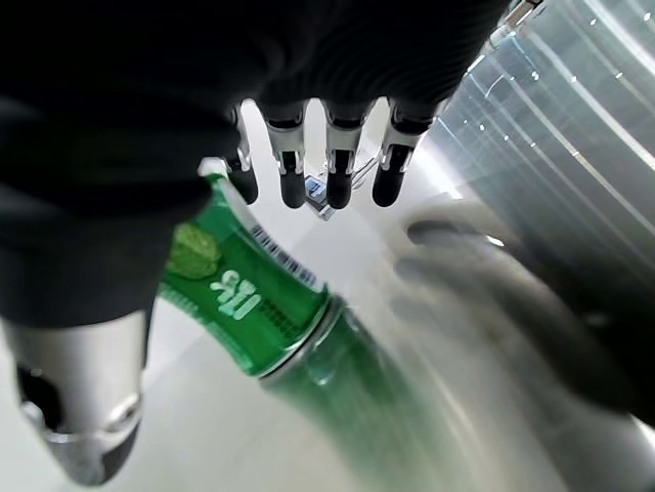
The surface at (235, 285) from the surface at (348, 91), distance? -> 66 millimeters
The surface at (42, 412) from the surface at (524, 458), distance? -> 241 millimeters
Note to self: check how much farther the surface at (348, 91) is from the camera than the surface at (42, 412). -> 22 millimeters
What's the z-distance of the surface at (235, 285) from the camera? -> 106 millimeters
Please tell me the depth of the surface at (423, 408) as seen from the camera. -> 214 millimeters
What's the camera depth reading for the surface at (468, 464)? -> 194 millimeters
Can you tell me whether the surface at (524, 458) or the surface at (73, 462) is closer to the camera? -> the surface at (73, 462)
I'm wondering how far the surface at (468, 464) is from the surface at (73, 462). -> 209 millimeters
